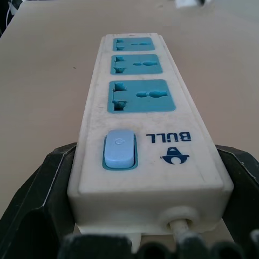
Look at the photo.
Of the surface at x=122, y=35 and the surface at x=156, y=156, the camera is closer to the surface at x=156, y=156.
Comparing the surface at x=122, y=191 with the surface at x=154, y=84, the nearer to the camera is the surface at x=122, y=191.
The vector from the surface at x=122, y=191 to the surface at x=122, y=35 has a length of 16.0 cm.
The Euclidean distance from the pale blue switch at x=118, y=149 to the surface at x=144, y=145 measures 1.1 cm.
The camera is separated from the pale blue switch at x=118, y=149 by 7.6 cm.
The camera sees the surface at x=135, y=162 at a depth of 7.6 cm.
